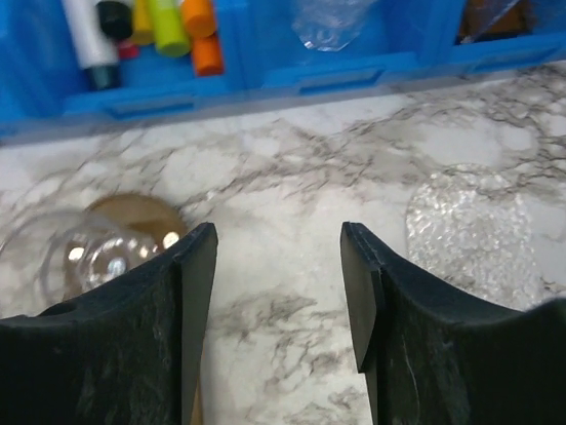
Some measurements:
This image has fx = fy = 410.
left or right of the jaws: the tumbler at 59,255 Left
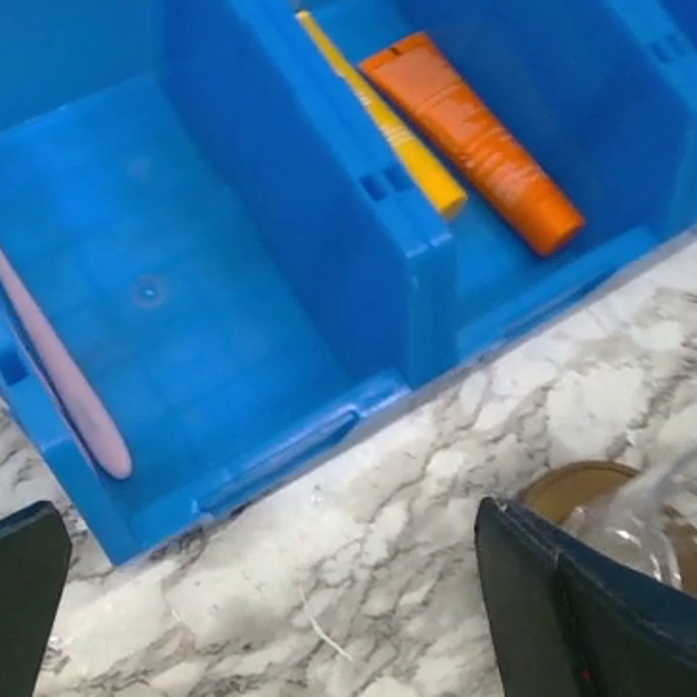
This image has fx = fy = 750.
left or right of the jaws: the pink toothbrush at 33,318 Left
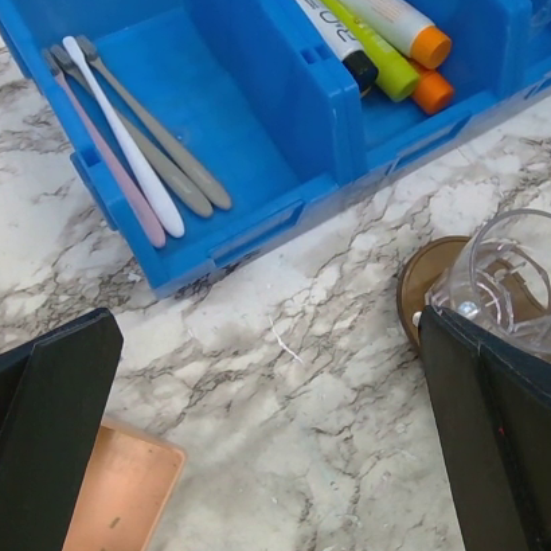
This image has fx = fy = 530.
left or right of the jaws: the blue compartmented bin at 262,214 Left
